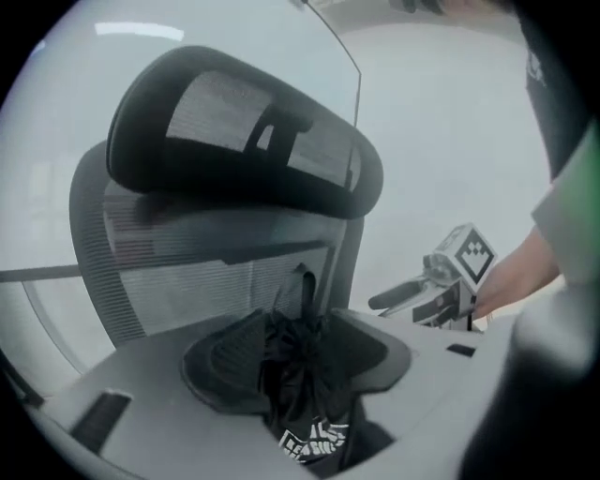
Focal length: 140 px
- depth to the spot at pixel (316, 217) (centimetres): 29
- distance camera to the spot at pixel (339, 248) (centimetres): 35
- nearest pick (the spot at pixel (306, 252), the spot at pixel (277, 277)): spot at pixel (277, 277)
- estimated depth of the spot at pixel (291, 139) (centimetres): 18
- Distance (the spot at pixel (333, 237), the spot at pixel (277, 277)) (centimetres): 16
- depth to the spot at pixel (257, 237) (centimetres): 22
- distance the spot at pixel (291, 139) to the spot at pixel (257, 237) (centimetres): 16
